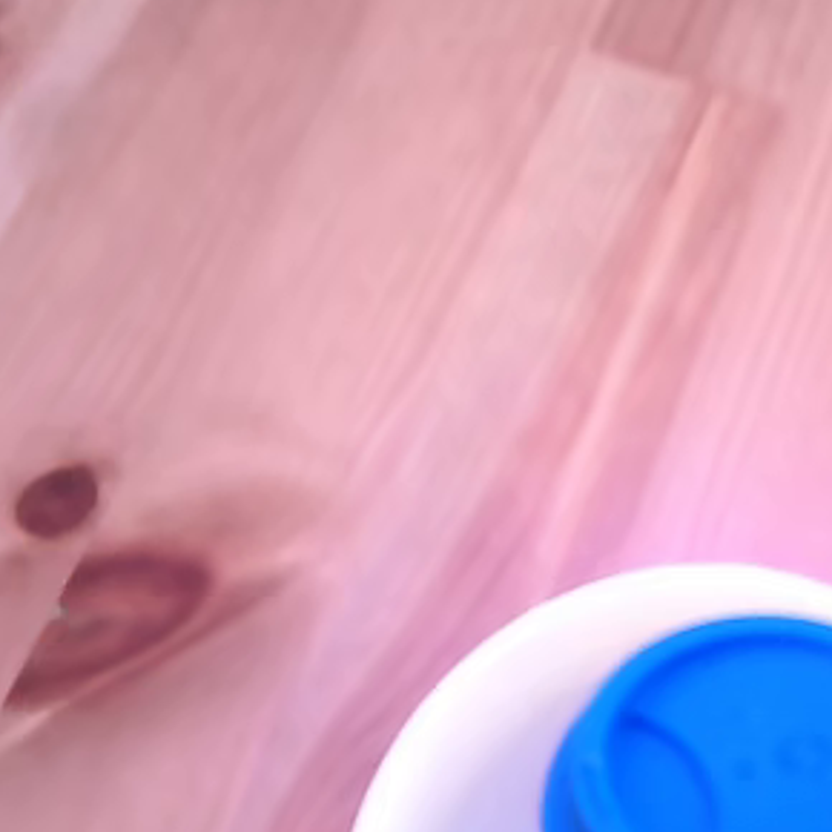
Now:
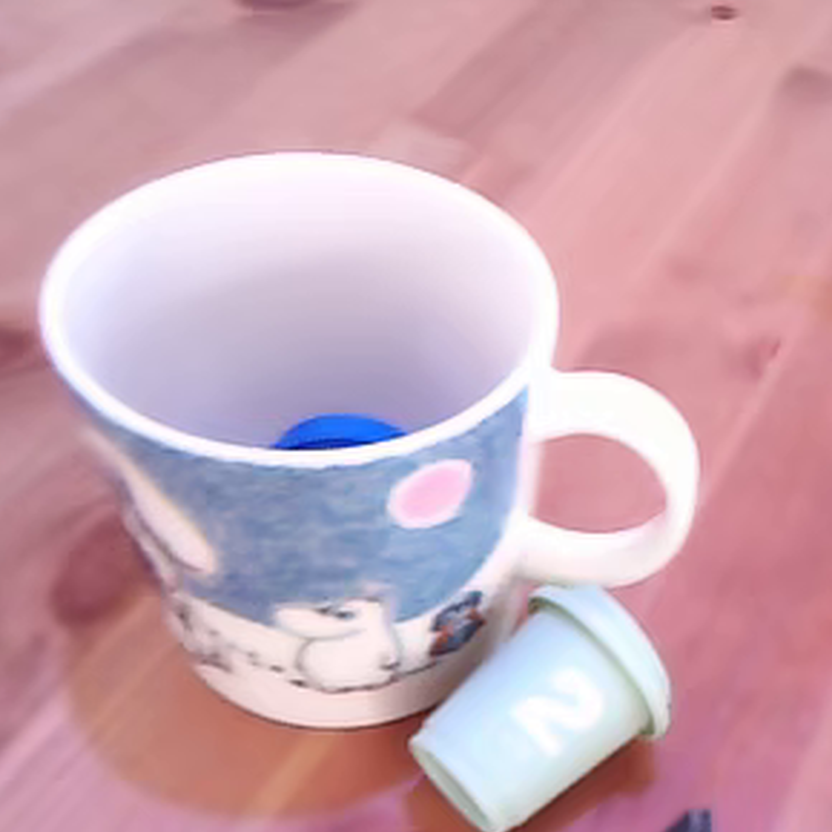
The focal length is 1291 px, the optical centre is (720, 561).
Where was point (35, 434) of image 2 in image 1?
[255, 737]
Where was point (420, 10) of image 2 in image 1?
out of view
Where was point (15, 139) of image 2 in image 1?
[82, 183]
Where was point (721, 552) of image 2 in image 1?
out of view
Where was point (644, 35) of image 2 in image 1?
out of view
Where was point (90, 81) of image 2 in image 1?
[150, 45]
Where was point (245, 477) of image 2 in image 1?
out of view
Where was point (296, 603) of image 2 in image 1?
out of view
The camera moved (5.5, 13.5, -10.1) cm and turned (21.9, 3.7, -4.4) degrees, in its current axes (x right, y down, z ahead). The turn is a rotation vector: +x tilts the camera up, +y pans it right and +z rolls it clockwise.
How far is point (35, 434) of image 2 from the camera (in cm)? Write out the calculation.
Same point in image 1: (255, 737)
Lens distortion: small
Without the rotation = (255, 737) rotated by (-21.9, -3.7, 4.4) degrees = (51, 1261)
Parallax in y = 1261 - 434 = 827 px
Pixels from centre = 1261 - 561 = 700 px
Depth = (focal length * move down - pixels from centre * move ahead) / parallax = (1291 * 13.5 - 700 * (-10.1)) / 827 = (17428.5 - (-7070)) / 827 = 24498.5 / 827 = 29.6 cm
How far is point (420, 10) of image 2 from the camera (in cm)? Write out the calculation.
Same point in image 1: out of view, so can't triangulate
Depth ~ 44.7 cm
